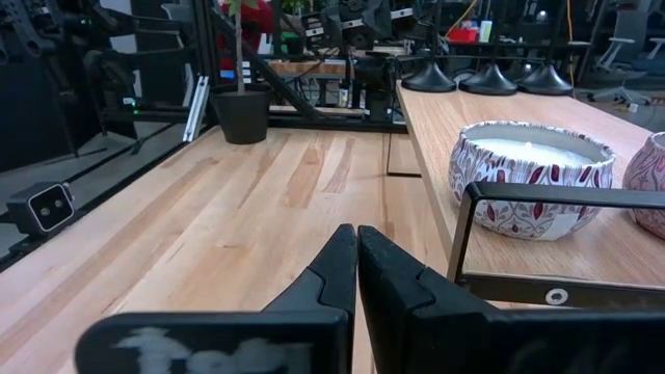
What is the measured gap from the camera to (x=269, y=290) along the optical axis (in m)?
0.315

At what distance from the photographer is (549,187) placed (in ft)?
0.380

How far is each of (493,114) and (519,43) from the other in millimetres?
4126

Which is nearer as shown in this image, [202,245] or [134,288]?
[134,288]

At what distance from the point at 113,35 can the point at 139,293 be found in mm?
690

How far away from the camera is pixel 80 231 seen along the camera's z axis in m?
0.393

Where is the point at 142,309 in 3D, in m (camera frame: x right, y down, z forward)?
(-0.163, 0.106, 0.292)

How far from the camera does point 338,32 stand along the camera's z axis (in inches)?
20.63

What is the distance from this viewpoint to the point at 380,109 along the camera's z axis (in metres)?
0.714

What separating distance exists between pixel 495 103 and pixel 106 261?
17.31 inches

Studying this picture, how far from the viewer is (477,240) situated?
0.136 m

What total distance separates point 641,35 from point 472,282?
18.244ft

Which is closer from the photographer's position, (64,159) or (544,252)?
(544,252)

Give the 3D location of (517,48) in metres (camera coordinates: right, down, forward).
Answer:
(2.069, -1.526, 3.719)

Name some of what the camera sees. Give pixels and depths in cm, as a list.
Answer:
- patterned cup [530, 178]: 12.3 cm

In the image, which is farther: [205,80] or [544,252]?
[205,80]

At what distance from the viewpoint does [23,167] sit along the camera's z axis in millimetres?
2362

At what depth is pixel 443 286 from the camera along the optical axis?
6.7 centimetres
